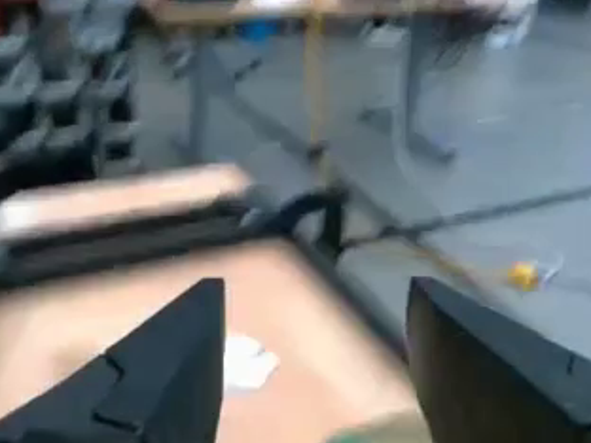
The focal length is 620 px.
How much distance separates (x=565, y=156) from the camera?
3.241m

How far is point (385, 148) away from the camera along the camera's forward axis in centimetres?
316.6

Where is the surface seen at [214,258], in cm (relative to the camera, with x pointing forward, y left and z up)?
(62.4, 8.4, -3.8)

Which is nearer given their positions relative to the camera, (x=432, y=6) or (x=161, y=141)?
(x=432, y=6)

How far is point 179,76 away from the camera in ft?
12.282

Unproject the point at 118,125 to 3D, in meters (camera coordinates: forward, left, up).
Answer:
(2.207, 0.658, 0.354)

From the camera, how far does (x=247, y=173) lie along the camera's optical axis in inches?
107.91

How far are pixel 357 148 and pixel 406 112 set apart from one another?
303 mm

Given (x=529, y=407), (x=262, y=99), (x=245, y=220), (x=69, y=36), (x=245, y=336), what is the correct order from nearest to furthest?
1. (x=529, y=407)
2. (x=245, y=336)
3. (x=245, y=220)
4. (x=69, y=36)
5. (x=262, y=99)

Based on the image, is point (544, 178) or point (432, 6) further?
point (544, 178)

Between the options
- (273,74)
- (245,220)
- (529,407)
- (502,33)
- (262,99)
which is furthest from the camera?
(502,33)

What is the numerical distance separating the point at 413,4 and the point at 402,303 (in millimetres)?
1294

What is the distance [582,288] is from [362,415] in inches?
78.04

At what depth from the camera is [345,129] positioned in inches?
131.08

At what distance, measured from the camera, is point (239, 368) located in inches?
19.48

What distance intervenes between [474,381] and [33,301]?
527 millimetres

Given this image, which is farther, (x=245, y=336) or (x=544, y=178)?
(x=544, y=178)

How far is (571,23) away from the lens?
235.26 inches

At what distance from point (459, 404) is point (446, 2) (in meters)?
2.795

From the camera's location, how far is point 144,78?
366.9 centimetres

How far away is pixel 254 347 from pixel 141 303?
115mm

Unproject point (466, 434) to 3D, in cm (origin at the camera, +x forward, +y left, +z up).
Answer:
(8.4, -2.3, -2.8)

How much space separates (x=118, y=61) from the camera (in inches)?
83.21
